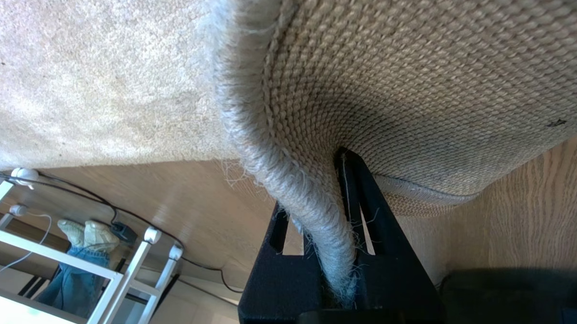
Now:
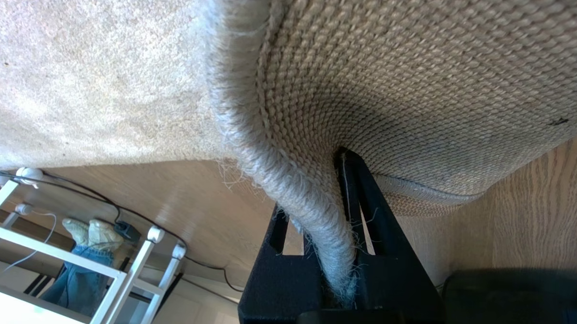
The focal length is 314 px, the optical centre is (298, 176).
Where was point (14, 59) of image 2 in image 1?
[11, 59]
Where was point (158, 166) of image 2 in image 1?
[155, 166]
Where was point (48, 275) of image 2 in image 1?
[42, 277]
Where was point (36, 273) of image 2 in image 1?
[30, 275]
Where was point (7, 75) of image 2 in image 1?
[3, 74]
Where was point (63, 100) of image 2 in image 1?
[60, 101]
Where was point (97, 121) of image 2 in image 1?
[94, 122]
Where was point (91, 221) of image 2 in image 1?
[87, 222]
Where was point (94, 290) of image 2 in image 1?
[90, 291]
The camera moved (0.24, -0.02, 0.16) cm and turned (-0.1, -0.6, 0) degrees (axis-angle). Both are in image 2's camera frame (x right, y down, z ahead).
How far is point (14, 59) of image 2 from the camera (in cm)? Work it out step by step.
Match in image 1: (11, 59)
Lens distortion: small
Corrected for the turn = (11, 59) rotated by (0.1, 0.6, 0) degrees = (17, 59)
Disparity in x = 17 - 14 = 3 px, too small to triangulate
Depth ≈ 36.5 cm
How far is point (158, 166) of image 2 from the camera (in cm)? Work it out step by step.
Match in image 1: (155, 166)
Lens distortion: small
Corrected for the turn = (155, 166) rotated by (0.1, 0.6, 0) degrees = (159, 165)
Disparity in x = 159 - 158 = 1 px, too small to triangulate
Depth ≈ 55.4 cm
